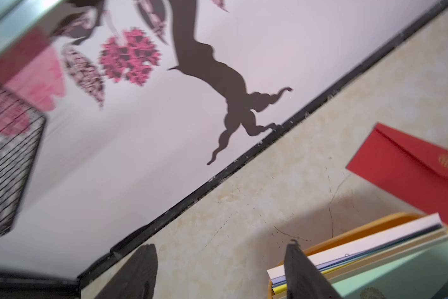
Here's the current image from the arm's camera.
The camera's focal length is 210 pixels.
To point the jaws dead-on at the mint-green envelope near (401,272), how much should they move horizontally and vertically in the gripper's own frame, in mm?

Right by 211 millimetres, down by 147 millimetres.

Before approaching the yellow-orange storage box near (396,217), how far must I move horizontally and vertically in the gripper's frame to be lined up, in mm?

Right by 238 millimetres, down by 125 millimetres.

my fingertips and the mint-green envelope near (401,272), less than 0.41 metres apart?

Yes.

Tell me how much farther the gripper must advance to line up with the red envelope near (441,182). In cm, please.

20.1 centimetres.

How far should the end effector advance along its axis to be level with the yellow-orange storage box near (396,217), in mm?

142 millimetres.

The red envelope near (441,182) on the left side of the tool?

No.

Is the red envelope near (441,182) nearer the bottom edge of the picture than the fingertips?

No.

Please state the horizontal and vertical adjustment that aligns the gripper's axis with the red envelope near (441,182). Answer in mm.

Right by 351 millimetres, down by 118 millimetres.

